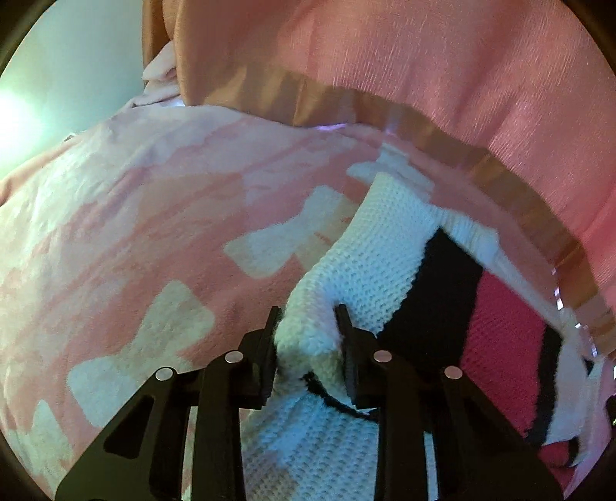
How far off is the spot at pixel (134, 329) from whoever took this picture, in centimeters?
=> 10.5 centimeters
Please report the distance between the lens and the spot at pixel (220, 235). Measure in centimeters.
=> 15.5 centimeters
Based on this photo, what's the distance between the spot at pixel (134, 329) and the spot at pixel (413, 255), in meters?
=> 0.188 meters
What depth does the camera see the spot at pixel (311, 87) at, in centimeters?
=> 22.3 centimeters
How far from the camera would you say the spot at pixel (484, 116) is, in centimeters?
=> 16.5 centimeters
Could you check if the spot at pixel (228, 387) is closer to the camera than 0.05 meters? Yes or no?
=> No
